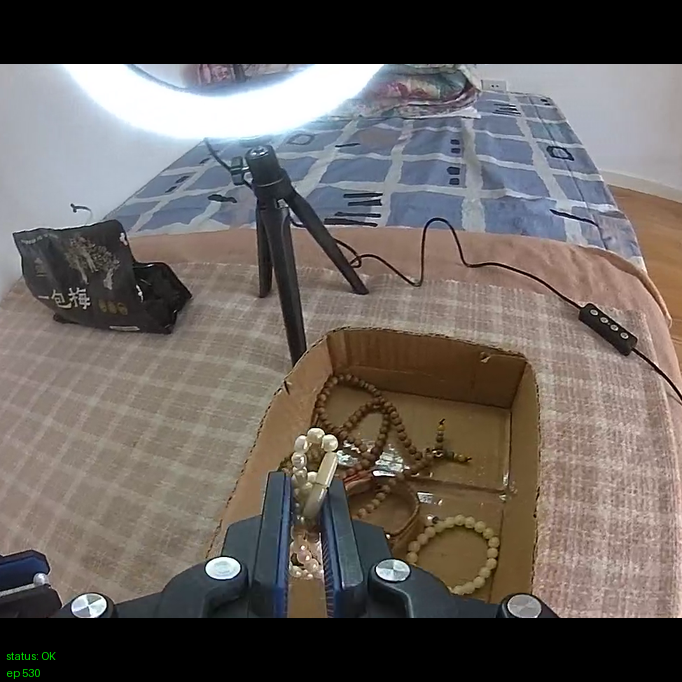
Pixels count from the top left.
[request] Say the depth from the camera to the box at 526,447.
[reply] 26.5 centimetres
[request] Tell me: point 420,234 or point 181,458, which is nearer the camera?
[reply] point 181,458
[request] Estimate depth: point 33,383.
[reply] 42.9 centimetres
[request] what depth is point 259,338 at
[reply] 43.4 centimetres
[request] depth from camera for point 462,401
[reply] 34.0 centimetres
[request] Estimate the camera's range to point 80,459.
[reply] 34.4 centimetres
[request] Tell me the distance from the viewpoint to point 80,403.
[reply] 39.6 centimetres
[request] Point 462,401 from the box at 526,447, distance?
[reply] 8.2 centimetres
